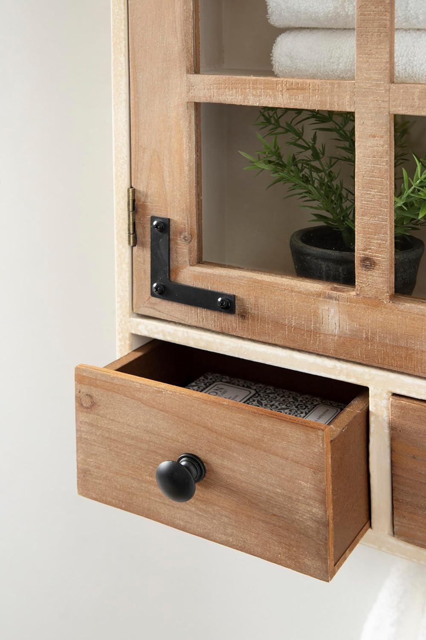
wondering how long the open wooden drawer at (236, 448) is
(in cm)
It's 19.0 cm long.
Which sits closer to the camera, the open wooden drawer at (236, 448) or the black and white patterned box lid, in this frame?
Closer: the open wooden drawer
